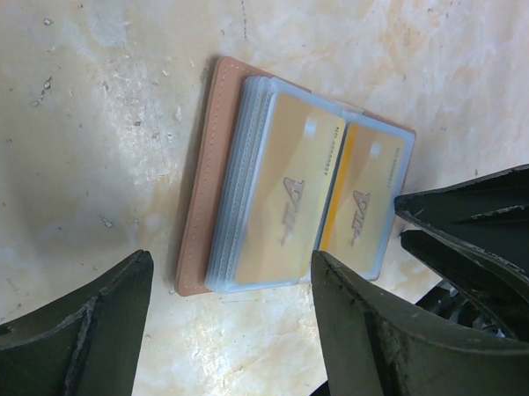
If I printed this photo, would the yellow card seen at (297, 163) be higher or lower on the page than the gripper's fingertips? higher
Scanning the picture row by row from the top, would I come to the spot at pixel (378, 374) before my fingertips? no
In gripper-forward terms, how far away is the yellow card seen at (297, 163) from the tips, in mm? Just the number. 50
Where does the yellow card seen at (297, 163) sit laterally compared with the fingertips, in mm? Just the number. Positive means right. +31
